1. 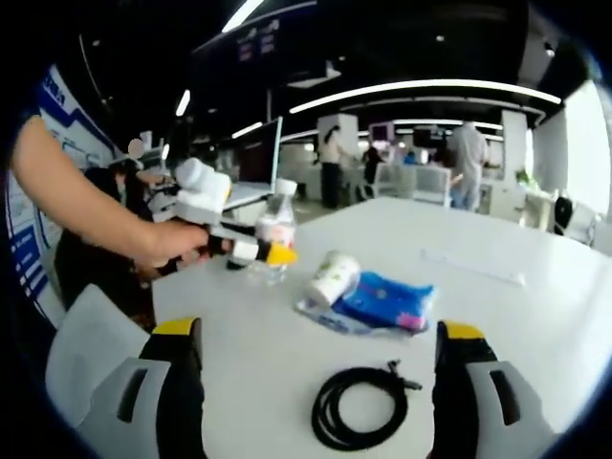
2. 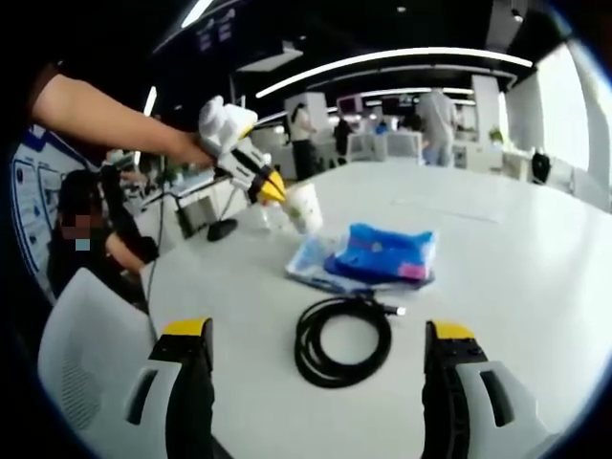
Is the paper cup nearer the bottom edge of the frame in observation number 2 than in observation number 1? no
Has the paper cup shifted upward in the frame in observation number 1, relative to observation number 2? no
